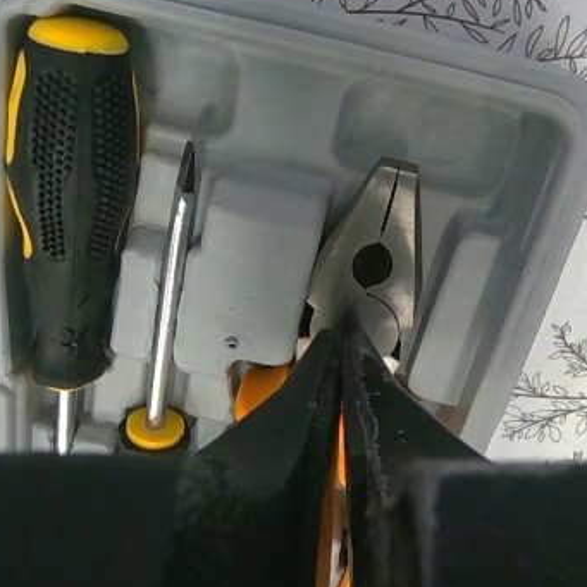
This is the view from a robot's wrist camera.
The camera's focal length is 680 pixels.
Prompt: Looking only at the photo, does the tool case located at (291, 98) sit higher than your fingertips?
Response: yes

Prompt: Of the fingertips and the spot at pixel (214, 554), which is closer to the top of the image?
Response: the fingertips

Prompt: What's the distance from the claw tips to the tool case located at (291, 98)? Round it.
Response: 5 centimeters

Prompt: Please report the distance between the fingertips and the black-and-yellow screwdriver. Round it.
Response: 7 centimeters

